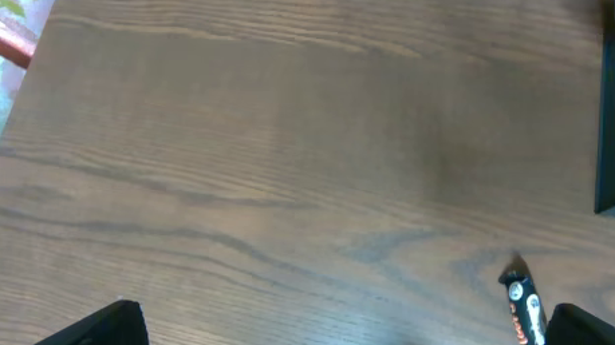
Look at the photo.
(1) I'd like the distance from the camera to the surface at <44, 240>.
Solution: 53 centimetres
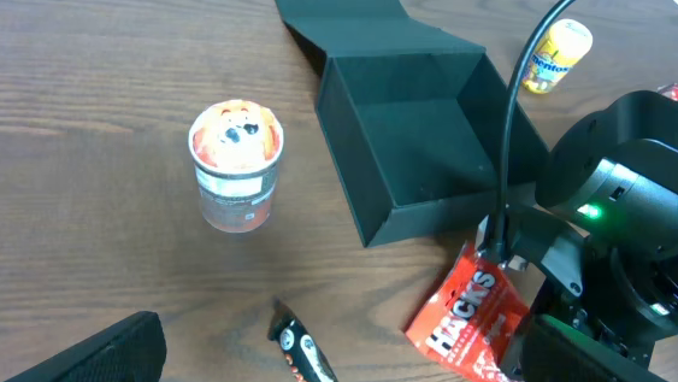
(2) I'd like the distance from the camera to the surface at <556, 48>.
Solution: 51 centimetres
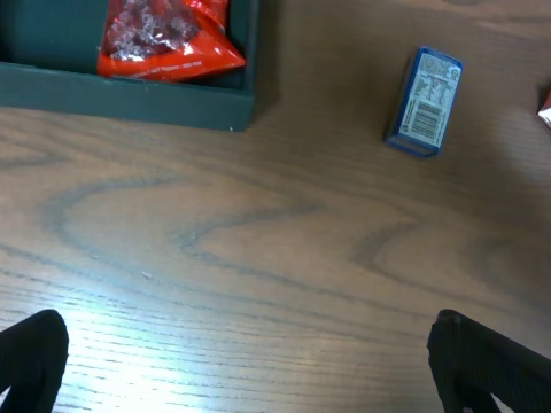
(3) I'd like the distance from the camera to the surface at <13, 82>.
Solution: 21 centimetres
